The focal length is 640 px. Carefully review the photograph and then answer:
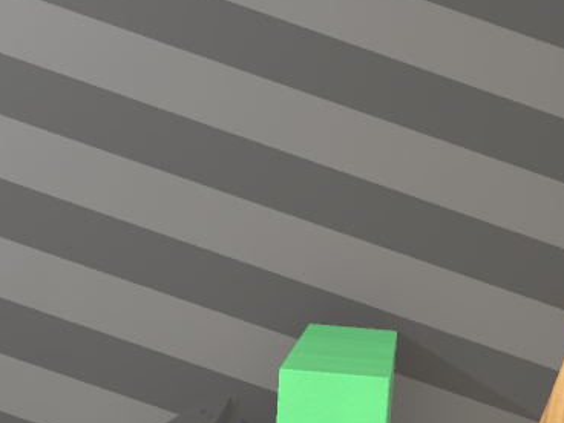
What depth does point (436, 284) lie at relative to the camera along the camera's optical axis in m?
0.237

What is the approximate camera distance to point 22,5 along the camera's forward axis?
0.262 metres

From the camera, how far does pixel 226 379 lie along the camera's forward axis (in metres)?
0.259

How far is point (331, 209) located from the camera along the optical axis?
0.243m

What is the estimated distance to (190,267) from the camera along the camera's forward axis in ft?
0.844

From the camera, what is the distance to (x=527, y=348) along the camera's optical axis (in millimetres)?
231

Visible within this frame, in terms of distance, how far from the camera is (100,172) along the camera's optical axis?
261mm

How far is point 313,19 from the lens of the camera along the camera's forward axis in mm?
238

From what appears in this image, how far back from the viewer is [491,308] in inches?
9.18

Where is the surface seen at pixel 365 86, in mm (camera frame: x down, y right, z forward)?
(-46, 31, 236)
